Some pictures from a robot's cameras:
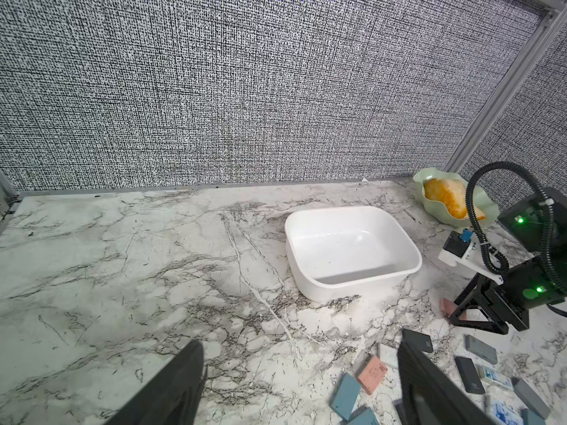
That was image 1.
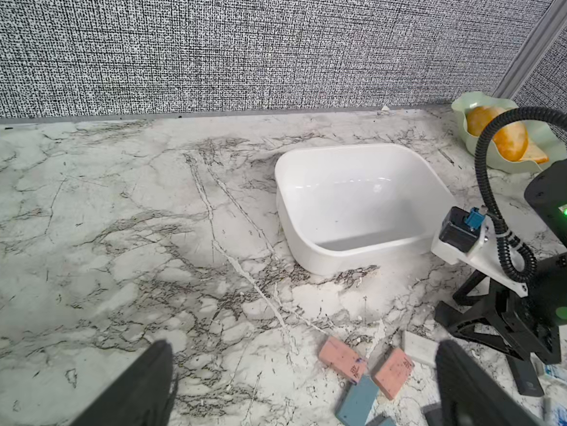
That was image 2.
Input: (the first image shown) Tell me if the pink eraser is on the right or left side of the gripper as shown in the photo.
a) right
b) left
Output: a
